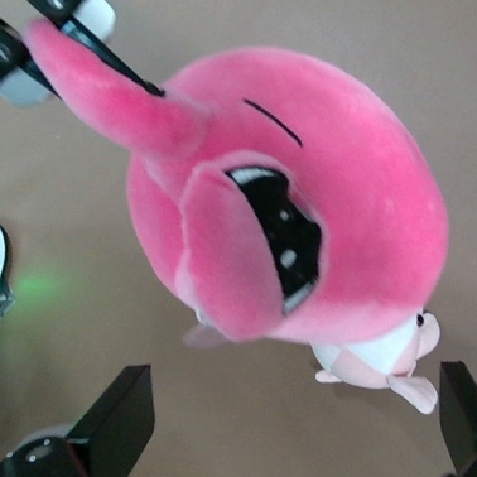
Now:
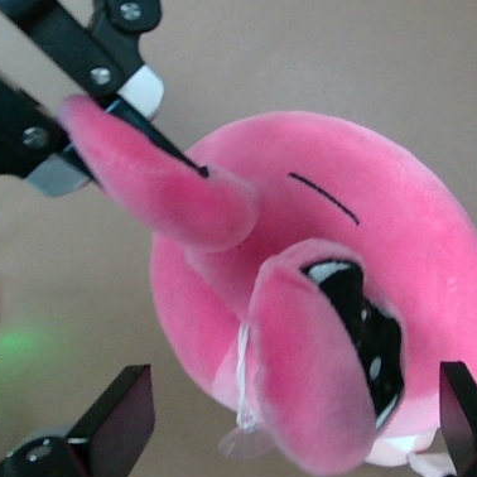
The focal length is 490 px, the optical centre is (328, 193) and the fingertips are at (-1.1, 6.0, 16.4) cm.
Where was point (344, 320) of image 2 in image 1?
[258, 215]
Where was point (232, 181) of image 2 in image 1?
[187, 102]
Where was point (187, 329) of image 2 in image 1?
[155, 237]
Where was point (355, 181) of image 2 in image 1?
[304, 108]
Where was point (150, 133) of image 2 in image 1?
[104, 53]
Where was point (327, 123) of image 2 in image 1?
[290, 58]
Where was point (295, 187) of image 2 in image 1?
[247, 111]
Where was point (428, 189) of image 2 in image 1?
[377, 121]
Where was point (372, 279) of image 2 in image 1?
[302, 190]
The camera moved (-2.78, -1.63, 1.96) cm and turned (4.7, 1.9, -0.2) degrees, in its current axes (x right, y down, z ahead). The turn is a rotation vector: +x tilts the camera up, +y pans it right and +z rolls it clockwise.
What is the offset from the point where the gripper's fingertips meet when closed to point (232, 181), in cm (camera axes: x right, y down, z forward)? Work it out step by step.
Match in image 1: (187, 102)
Lens distortion: small
With the camera's turn undone = (187, 102) rotated by (-4.7, -1.9, 0.2) degrees = (171, 142)
Parallax in x = 171 - 232 = -61 px
Pixels from centre = 171 - 328 = -157 px
Depth = (focal length * move right - pixels from centre * move ahead) / parallax = (490 * (-2.78) - (-157) * 1.96) / (-61) = (-1362.2 - (-307.72)) / (-61) = -1054.48 / (-61) = 17.3 cm
Right of the camera = (x - centre x) * depth / focal length = (232 - 328) * 17.3 / 490 = -3.4 cm
Down from the camera = (y - centre y) * depth / focal length = (181 - 193) * 17.3 / 490 = -0.4 cm
Offset = (right, down, depth) - fingertips = (-3.4, -0.4, 17.3) - (-1.1, 6.0, 16.4) = (-2.3, -6.4, 0.9) cm
Is that point where the fingertips would close? no
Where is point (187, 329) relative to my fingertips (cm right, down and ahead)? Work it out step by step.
Match in image 1: (155, 237)
Lens distortion: small
With the camera's turn undone = (155, 237) rotated by (-4.7, -1.9, 0.2) degrees = (134, 278)
Parallax in x = 134 - 187 = -53 px
Pixels from centre = 134 - 328 = -194 px
Depth = (focal length * move right - pixels from centre * move ahead) / parallax = (490 * (-2.78) - (-194) * 1.96) / (-53) = (-1362.2 - (-380.24)) / (-53) = -981.96 / (-53) = 18.5 cm
Right of the camera = (x - centre x) * depth / focal length = (187 - 328) * 18.5 / 490 = -5.3 cm
Down from the camera = (y - centre y) * depth / focal length = (329 - 193) * 18.5 / 490 = 5.1 cm
Offset = (right, down, depth) - fingertips = (-5.3, 5.1, 18.5) - (-1.1, 6.0, 16.4) = (-4.2, -0.9, 2.1) cm
Is that point where the fingertips would close? no
